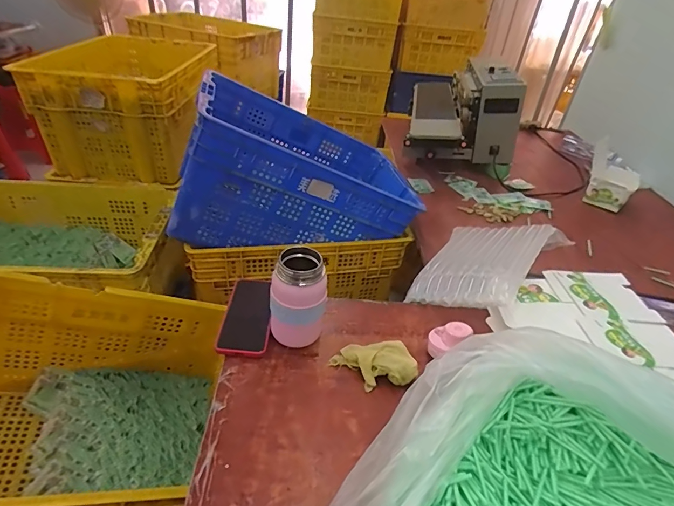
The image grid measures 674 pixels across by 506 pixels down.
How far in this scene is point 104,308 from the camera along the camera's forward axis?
0.773 m

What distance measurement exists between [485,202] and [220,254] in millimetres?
812

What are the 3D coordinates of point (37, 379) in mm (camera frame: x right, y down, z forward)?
(-611, 258, 811)

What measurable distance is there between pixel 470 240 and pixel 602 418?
46.7 centimetres

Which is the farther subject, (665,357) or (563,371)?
(665,357)

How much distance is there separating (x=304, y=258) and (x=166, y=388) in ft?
1.767

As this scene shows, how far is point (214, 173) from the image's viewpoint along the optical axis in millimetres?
866

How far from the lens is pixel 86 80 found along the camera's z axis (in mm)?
1082

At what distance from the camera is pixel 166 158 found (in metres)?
1.207

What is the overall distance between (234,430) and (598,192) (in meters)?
1.286

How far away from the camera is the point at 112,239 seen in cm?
120.6

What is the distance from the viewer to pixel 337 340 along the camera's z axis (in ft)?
2.138

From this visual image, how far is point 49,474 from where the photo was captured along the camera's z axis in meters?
0.690

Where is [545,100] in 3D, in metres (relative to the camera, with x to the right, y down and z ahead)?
(1.161, -0.849, 2.216)

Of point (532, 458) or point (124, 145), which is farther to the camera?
point (124, 145)

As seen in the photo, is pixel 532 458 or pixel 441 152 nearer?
pixel 532 458

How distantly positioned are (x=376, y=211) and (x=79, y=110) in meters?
0.829

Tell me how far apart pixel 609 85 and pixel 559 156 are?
1.810ft

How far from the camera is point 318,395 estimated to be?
0.563 meters

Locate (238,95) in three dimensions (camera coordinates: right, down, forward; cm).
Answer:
(-28.3, -45.1, 113.7)

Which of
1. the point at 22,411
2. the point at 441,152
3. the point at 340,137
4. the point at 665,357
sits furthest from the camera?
the point at 441,152

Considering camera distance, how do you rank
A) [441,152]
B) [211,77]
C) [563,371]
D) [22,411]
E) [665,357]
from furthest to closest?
[441,152] → [211,77] → [22,411] → [665,357] → [563,371]

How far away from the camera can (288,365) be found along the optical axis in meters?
0.602
